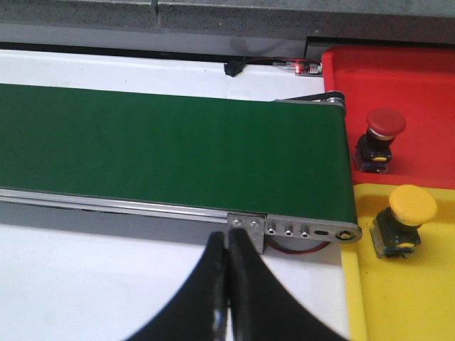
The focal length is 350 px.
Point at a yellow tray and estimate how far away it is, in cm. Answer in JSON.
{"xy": [400, 298], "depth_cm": 31.1}
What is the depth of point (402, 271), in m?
0.326
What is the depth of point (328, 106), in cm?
37.6
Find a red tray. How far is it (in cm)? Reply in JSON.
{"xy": [408, 79], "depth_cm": 50.5}
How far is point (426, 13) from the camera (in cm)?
44.4
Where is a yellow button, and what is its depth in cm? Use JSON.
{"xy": [413, 205], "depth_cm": 28.6}
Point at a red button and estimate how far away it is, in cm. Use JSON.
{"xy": [386, 121], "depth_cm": 35.0}
